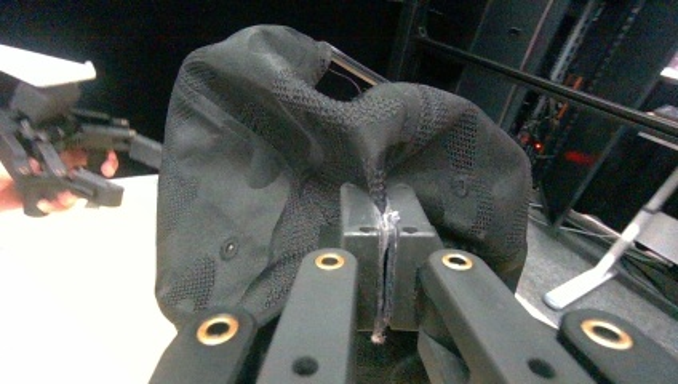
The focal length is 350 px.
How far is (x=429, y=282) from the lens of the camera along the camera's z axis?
0.072m

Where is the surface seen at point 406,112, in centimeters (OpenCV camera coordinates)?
(2.1, -2.4, 10.6)

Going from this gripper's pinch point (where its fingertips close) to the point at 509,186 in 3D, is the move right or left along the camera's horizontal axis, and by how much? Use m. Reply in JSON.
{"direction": "right", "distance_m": 0.049}

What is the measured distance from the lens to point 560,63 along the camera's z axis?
6.034 feet

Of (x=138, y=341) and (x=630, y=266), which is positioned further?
(x=630, y=266)

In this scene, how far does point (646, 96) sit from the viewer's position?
126.0cm

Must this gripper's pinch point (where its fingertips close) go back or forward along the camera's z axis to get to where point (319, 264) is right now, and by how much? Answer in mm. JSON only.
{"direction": "back", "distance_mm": 41}

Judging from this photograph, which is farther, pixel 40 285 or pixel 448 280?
pixel 40 285

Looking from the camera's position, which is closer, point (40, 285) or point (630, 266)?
point (40, 285)

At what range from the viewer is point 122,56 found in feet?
2.836

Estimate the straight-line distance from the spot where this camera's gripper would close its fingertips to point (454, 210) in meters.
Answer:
0.032

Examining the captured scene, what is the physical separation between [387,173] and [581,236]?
2152 mm

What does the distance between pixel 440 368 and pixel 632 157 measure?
209.0cm

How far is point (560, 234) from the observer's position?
71.64 inches

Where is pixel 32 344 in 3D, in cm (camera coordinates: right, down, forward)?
(-31.8, 15.9, 36.0)

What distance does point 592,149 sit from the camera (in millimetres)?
1509

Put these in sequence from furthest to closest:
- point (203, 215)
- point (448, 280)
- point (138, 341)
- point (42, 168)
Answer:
point (138, 341)
point (42, 168)
point (203, 215)
point (448, 280)

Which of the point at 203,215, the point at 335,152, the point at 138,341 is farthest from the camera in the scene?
the point at 138,341

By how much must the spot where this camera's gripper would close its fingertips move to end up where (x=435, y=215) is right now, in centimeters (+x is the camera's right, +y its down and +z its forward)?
(2.5, 0.2, 0.8)

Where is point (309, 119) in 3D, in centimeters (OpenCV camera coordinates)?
(-0.9, -2.3, 10.9)

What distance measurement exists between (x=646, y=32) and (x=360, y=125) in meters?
1.901

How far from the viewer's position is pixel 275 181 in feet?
0.441

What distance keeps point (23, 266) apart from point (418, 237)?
0.553 m

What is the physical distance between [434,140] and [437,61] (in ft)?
5.115

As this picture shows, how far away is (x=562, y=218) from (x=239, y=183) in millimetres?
1822

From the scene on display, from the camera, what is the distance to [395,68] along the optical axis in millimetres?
1548

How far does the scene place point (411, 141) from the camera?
111 millimetres
